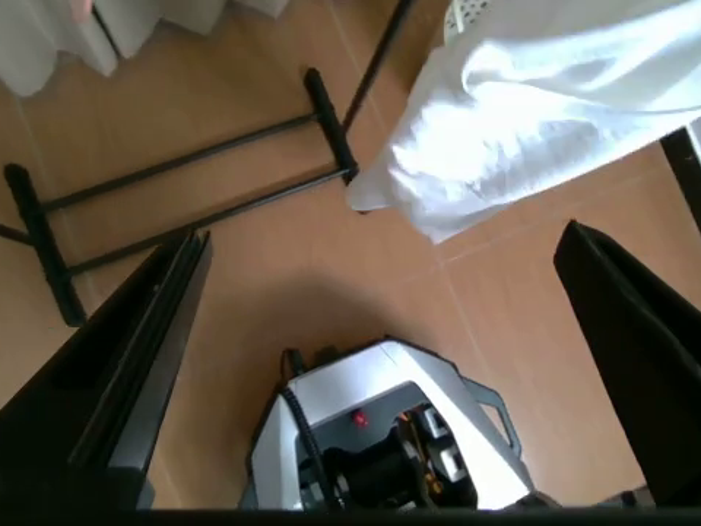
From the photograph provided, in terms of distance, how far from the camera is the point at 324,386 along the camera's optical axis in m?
0.945

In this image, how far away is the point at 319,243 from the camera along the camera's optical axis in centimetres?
122.1

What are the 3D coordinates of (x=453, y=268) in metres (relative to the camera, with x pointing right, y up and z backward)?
(0.275, -0.012, -1.285)

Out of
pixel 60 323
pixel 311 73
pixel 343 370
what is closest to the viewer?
pixel 343 370

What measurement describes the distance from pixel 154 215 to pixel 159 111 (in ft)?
0.850

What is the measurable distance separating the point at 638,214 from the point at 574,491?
0.814m

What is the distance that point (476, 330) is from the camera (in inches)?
50.41

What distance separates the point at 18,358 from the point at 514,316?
1218mm

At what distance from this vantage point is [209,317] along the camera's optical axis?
1.152 meters

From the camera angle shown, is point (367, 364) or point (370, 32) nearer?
point (367, 364)

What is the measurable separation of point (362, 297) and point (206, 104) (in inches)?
24.59

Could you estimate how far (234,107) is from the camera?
121.1 centimetres

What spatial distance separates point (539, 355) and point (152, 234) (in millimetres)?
1053

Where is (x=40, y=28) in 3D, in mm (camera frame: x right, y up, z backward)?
(-651, 493, -993)

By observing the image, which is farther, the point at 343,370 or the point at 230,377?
the point at 230,377

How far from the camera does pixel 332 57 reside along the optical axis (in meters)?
1.275

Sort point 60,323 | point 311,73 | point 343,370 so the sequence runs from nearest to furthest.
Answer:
1. point 343,370
2. point 60,323
3. point 311,73

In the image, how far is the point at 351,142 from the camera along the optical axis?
1262mm

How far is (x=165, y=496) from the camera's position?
43.06 inches

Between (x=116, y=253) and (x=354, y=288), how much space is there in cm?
57.3

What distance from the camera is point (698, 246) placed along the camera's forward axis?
1448 millimetres

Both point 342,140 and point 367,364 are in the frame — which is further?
point 342,140

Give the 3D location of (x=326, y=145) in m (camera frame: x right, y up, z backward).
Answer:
(-0.062, 0.308, -1.249)
